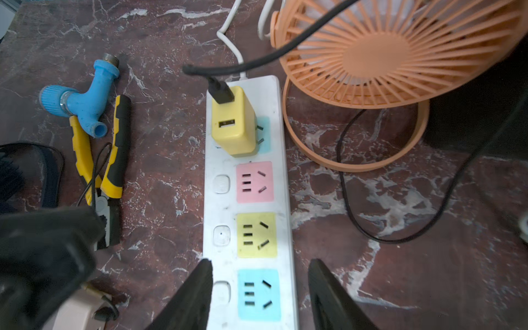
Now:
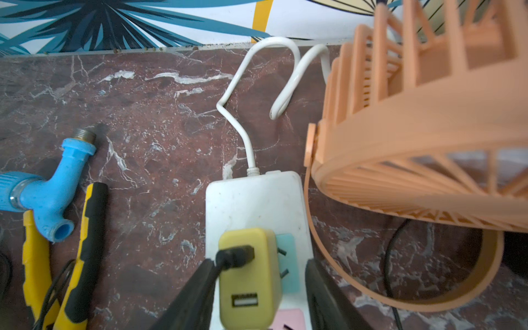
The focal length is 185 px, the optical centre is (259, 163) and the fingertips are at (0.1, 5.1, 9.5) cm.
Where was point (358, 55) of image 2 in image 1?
out of view
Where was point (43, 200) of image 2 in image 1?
[84, 106]
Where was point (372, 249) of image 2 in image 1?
[331, 138]
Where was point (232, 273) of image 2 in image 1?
[219, 107]
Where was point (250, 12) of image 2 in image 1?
out of view
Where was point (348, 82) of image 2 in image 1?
out of view
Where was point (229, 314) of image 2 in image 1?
[216, 131]
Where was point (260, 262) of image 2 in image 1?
[237, 104]
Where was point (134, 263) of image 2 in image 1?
[153, 152]
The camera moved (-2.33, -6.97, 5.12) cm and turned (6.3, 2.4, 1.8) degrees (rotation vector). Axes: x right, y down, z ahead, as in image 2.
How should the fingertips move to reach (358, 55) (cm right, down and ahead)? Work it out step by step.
In image 1: out of view, so can't triangulate
Depth ≈ 7.9 cm
Right of the camera ≈ 4.2 cm
Down from the camera ≈ -4.3 cm
From the fingertips = (right, down, depth) − fingertips = (4.2, -4.3, 7.9) − (0.1, 5.1, 9.5) = (4.1, -9.4, -1.6) cm
Between the fingers? no
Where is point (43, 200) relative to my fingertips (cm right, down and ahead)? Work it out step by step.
In image 1: (84, 106)
Lens distortion: small, but non-square pixels can throw off triangulation
Depth ≈ 18.3 cm
Right of the camera ≈ -21.4 cm
Down from the camera ≈ 3.5 cm
From the fingertips = (right, down, depth) − fingertips = (-21.4, 3.5, 18.3) − (0.1, 5.1, 9.5) = (-21.5, -1.6, 8.8) cm
Between the fingers? no
